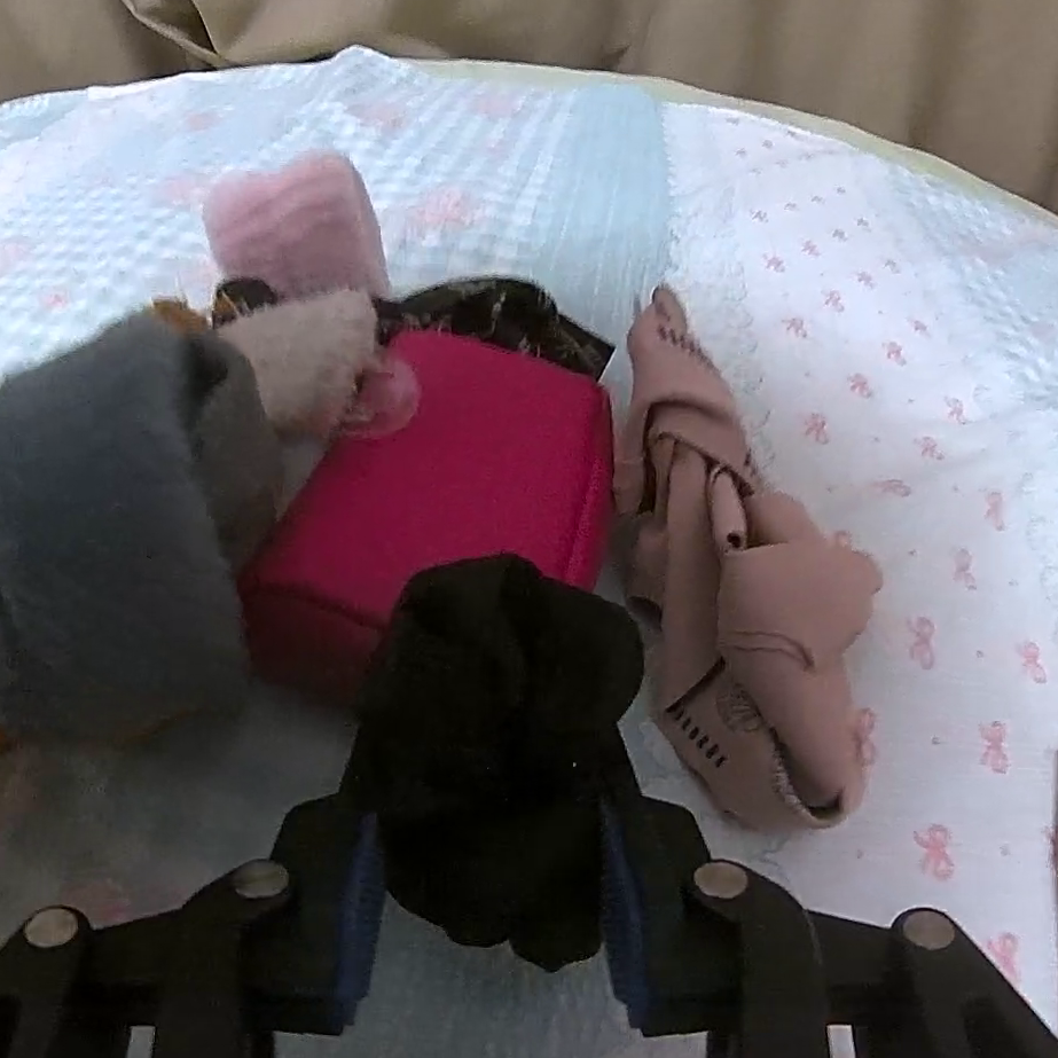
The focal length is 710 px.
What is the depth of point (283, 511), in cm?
12.8
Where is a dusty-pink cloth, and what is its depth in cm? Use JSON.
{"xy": [765, 605], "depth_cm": 12.1}
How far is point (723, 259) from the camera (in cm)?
27.5
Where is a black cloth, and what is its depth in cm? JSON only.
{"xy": [503, 678], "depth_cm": 8.6}
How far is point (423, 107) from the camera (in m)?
0.383
